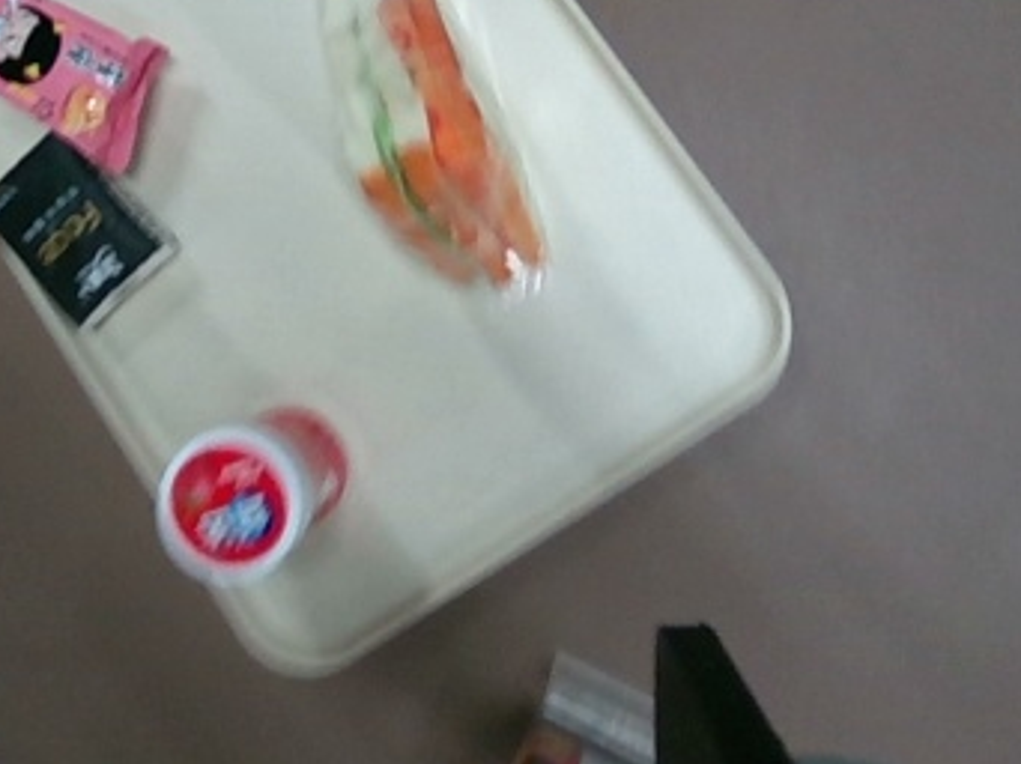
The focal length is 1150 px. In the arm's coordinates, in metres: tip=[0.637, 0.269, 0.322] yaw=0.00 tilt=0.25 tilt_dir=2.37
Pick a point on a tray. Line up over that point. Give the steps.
Tray: pixel (628, 228)
Going straight down, the gripper lands at: (528, 404)
Offset right in the image ≈ 0.042 m
Offset up in the image ≈ 0.072 m
Image right, in the arm's axes = (cos(yaw), sin(yaw)) = (cos(0.00), sin(0.00)) = (1.000, 0.000)
Image up, in the arm's axes = (-sin(yaw), cos(yaw)) = (0.000, 1.000)
Move = offset right × image right + offset up × image up = 0.042 × (1.000, 0.000) + 0.072 × (0.000, 1.000) = (0.042, 0.072) m
New position = tip + move = (0.637, 0.269) + (0.042, 0.072) = (0.679, 0.341) m
Length of the move = √(0.042² + 0.072²) = 0.083 m
Lined up already (within 0.02 m)? 0.083 ≥ 0.02, so no
